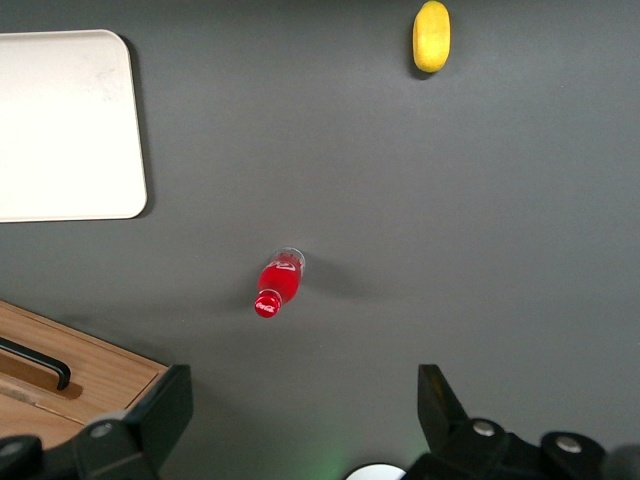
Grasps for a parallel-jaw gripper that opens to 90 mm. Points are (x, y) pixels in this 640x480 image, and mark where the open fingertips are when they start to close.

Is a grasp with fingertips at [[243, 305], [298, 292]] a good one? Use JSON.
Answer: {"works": true}

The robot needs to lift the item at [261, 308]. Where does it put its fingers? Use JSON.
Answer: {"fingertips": [[251, 289], [289, 305]]}

